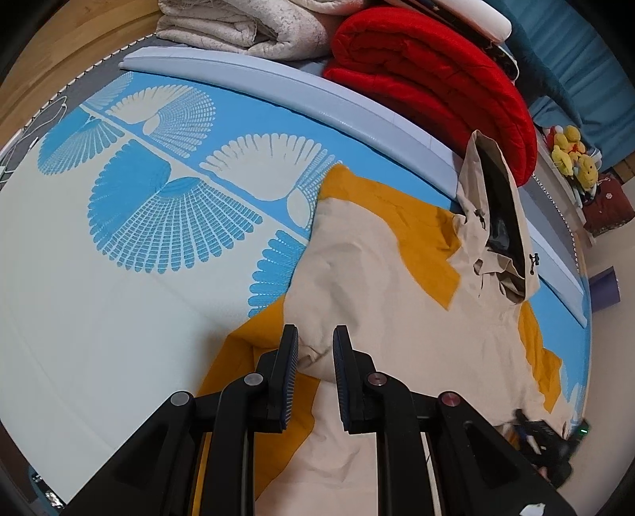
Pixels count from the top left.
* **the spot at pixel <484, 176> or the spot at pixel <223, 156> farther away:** The spot at pixel <484, 176>.
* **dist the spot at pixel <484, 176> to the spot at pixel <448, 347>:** 14 inches.
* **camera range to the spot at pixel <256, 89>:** 14 inches.
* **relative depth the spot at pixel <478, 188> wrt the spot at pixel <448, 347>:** 3 inches.
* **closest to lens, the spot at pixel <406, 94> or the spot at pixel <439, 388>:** The spot at pixel <439, 388>.
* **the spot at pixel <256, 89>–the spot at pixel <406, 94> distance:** 12 inches.
